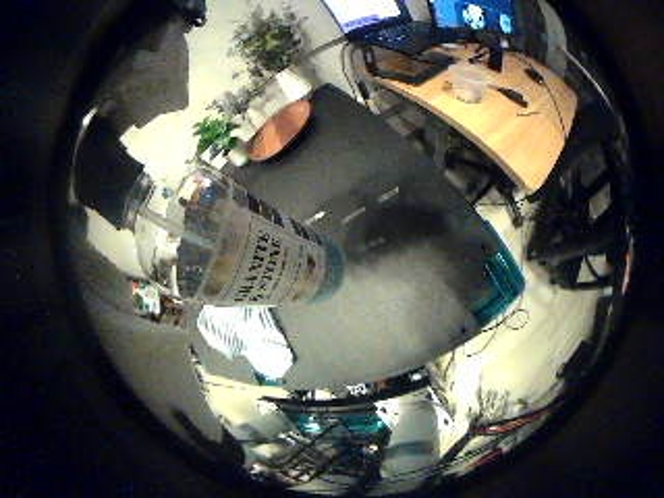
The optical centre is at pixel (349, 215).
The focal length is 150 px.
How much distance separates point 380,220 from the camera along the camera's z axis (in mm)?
265

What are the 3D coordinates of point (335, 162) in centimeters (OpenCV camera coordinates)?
(-4.1, -11.0, 35.1)

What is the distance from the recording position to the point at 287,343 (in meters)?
0.233

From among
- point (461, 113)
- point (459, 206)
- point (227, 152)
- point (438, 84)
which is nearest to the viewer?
point (459, 206)

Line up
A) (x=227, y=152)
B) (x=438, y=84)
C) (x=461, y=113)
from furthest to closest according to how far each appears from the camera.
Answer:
(x=227, y=152)
(x=438, y=84)
(x=461, y=113)

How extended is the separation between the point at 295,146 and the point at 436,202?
0.410 m

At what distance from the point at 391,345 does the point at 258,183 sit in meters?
0.522

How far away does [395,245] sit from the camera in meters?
0.241

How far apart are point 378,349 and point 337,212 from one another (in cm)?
25.0

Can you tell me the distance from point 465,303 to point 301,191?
1.254ft

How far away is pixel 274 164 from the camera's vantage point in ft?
1.442

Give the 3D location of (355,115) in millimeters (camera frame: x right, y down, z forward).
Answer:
(9, -265, 393)

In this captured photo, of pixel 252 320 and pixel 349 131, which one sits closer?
pixel 252 320

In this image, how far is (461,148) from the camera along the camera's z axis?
99.0 cm

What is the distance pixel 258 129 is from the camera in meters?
0.506

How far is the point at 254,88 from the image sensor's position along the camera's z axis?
42.9 centimetres

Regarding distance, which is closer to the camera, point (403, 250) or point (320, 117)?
point (403, 250)

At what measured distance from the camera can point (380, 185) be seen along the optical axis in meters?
0.289

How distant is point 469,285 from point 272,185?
49.0 centimetres

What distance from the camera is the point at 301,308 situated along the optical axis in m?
0.254

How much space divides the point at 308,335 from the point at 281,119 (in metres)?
0.630

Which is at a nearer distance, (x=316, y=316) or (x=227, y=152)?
(x=316, y=316)

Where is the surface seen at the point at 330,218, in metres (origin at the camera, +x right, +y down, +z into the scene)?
(-0.042, 0.017, 0.301)
